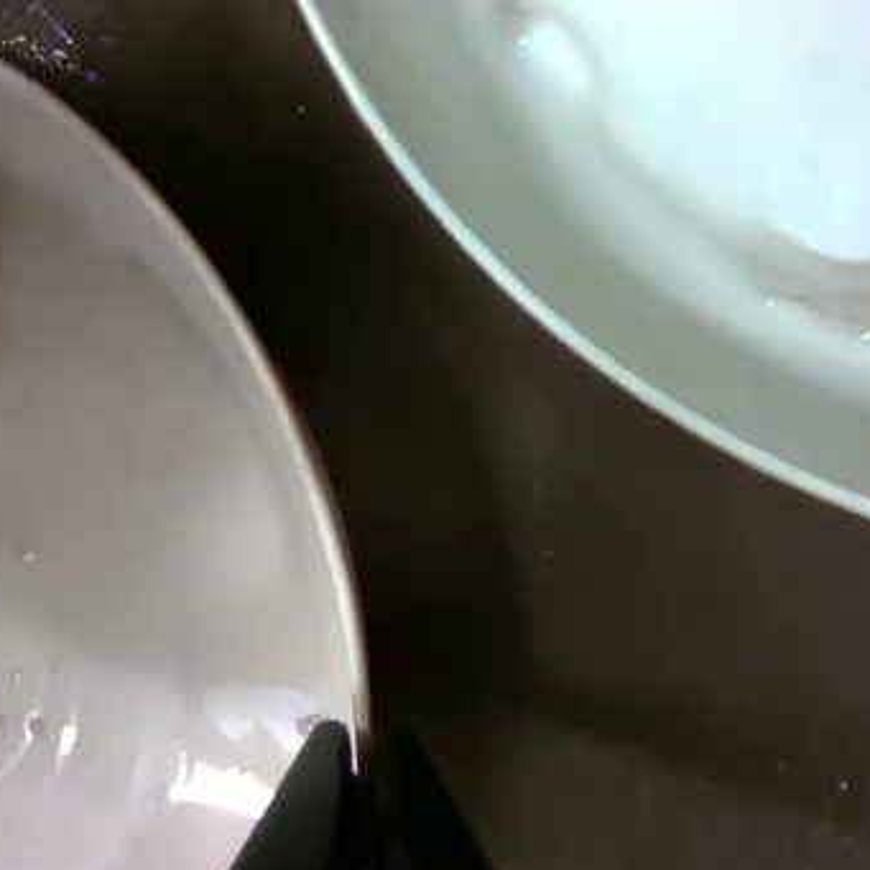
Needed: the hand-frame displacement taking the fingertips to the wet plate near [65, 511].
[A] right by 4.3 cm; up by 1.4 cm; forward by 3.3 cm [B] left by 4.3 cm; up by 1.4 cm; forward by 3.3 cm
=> [B] left by 4.3 cm; up by 1.4 cm; forward by 3.3 cm
